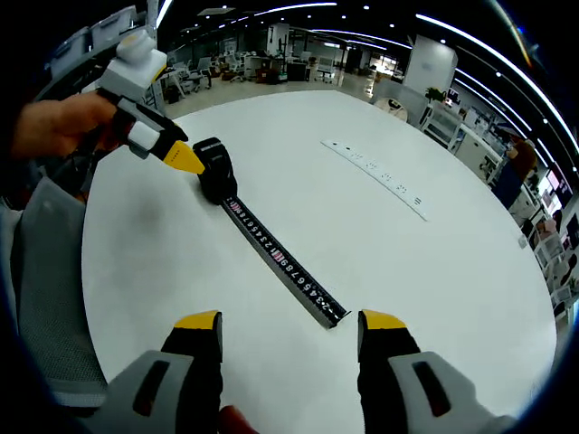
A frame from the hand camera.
estimated depth of the tape measure case @ <215, 166>: 236 millimeters
depth separation pixel <264, 188> to pixel <363, 84>: 3826 millimeters
3D dist pixel <264, 188> to the tape measure case @ <215, 166>: 91 millimeters
pixel <303, 109> z distance from camera: 563 millimeters
pixel <139, 148> range from camera: 151 millimeters
pixel <370, 255> distance from lens: 244 millimeters
estimated 3D distance, pixel <370, 255> to pixel <293, 89>: 4193 millimeters
